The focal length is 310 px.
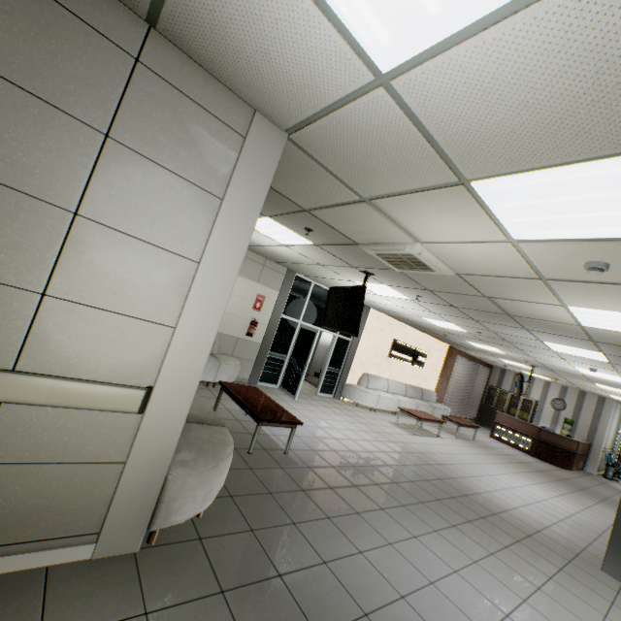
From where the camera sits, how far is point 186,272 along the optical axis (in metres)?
2.17

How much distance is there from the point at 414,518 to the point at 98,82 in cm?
534

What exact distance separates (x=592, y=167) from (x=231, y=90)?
228 centimetres

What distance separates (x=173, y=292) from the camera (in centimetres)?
214

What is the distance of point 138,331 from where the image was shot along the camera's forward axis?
2.05 meters

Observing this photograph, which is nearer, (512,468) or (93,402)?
(93,402)

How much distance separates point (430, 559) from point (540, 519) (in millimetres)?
3917

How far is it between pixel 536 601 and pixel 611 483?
13.8m

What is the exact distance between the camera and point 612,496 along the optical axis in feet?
32.8

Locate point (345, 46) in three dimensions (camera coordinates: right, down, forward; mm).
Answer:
(174, -1299, 1525)

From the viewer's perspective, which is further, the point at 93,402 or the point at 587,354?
the point at 587,354

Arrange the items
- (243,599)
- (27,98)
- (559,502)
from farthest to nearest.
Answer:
(559,502) → (243,599) → (27,98)

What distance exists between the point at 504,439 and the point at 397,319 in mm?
7259

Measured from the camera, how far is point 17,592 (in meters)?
1.74

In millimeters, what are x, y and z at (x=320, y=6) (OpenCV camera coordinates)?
(46, -1365, 1394)

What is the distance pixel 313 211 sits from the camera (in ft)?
12.4

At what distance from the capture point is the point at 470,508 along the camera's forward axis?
16.6ft

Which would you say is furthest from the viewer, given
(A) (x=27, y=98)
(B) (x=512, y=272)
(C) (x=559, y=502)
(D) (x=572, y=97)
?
(C) (x=559, y=502)

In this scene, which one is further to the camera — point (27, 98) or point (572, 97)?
point (27, 98)

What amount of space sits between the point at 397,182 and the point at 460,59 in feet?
3.80

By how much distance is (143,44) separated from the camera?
1.83 metres

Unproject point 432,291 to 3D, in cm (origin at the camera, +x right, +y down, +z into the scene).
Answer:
(222, -35, 567)

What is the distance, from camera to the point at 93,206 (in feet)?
5.93
